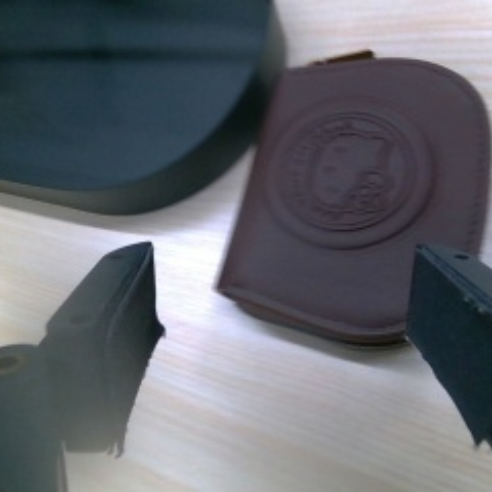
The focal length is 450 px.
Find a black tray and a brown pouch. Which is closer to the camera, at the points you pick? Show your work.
Black tray: at (95, 117), depth ≈ 23.9 cm
Brown pouch: at (370, 181), depth ≈ 15.5 cm
Compare the depths: 15.5 < 23.9
Closer to the camera: brown pouch
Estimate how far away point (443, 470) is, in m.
0.145
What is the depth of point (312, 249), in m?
0.153
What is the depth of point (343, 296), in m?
0.145
